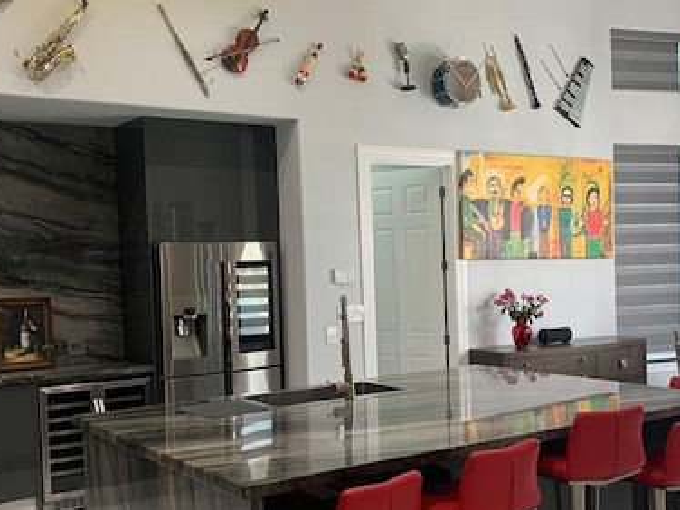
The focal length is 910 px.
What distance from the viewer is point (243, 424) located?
3435mm

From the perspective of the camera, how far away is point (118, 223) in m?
6.43

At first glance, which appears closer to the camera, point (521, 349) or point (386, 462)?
point (386, 462)

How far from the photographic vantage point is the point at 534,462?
10.00 ft

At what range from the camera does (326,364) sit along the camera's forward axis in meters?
6.23

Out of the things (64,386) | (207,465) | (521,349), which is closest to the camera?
(207,465)

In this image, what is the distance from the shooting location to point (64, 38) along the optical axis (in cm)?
525

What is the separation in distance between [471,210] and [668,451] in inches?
145

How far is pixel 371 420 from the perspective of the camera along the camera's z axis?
3.44 meters

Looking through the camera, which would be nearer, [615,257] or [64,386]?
[64,386]

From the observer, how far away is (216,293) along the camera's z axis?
19.8ft

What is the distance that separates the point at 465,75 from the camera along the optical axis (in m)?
6.79

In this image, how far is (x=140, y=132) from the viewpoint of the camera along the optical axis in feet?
19.6

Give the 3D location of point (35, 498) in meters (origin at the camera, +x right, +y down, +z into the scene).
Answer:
(-1.82, 1.46, 5.56)

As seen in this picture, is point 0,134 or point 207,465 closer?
point 207,465

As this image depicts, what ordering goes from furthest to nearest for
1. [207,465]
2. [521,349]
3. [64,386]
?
1. [521,349]
2. [64,386]
3. [207,465]

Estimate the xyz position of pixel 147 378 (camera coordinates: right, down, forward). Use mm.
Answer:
(-1220, 791, 5878)

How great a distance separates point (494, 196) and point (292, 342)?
203 cm

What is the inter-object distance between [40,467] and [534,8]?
16.5 ft

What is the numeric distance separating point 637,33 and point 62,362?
5.51 m

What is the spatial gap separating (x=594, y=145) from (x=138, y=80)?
13.1 feet

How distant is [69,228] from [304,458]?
3.97m

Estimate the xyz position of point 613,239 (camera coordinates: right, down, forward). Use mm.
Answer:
(2414, -137, 7885)
